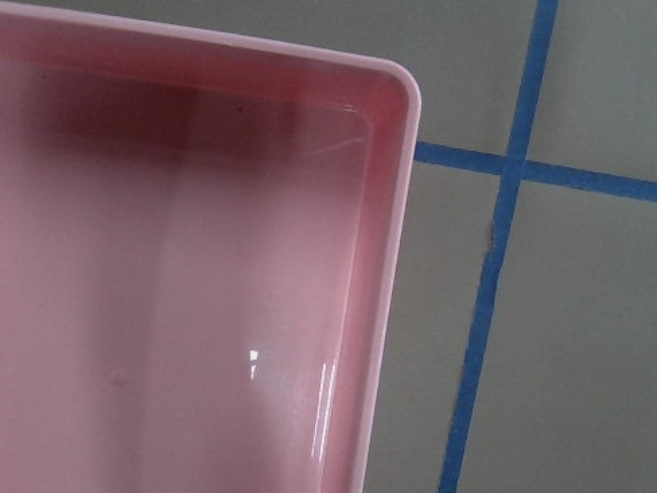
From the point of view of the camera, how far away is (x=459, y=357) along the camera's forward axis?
13.11 inches

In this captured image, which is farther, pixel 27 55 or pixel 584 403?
pixel 584 403

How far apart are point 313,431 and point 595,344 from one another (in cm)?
15.8

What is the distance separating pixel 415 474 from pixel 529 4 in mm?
254

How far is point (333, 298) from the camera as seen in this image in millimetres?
327

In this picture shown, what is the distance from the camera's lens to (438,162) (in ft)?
1.04

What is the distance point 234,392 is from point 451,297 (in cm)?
12.6

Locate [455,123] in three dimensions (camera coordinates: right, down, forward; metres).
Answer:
(0.065, -0.063, 0.315)

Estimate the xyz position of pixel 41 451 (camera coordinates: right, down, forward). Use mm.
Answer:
(-154, 110, 342)

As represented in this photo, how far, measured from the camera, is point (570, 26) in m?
0.31

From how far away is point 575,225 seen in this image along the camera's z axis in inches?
12.67

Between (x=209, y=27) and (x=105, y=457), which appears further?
(x=105, y=457)

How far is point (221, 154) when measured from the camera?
316 mm

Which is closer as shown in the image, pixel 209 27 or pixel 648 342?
pixel 209 27

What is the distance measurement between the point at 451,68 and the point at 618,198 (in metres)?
0.11

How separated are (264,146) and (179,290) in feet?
0.29

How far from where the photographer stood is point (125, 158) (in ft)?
1.04

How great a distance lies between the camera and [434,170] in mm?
318

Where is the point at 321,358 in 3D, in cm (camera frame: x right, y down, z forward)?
(-0.4, 5.9, 33.2)

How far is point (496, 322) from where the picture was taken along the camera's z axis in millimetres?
330

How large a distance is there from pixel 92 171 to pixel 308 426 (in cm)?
17.5
